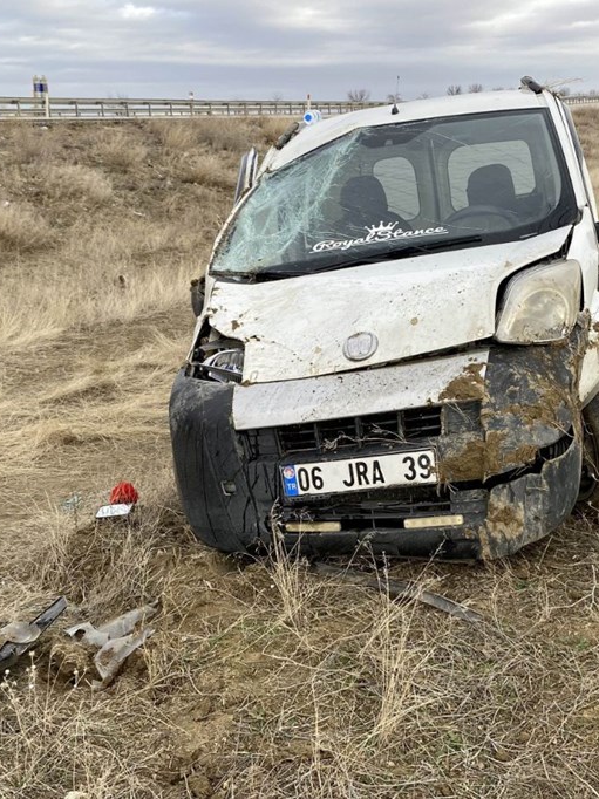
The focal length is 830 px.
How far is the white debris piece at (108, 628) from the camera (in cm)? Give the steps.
Endpoints: (66, 635), (157, 610)
Physical size ≈ 37.2 cm
Size in pixels = sqrt((157 - 66)^2 + (635 - 610)^2) = 94 px
Depth = focal length * physical size / size in pixels = 830 * 37.2 / 94 = 328.5 cm
